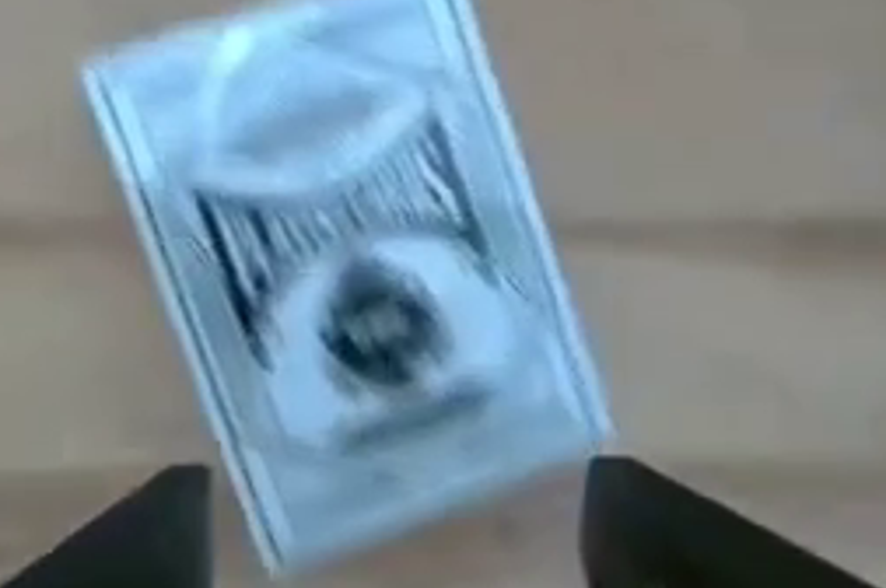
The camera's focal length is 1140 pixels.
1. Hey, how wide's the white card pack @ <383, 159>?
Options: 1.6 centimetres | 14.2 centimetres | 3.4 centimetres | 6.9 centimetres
6.9 centimetres
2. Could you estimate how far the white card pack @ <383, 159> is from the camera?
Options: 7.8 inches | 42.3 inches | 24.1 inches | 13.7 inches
7.8 inches
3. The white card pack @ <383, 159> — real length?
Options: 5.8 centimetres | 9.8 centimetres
9.8 centimetres
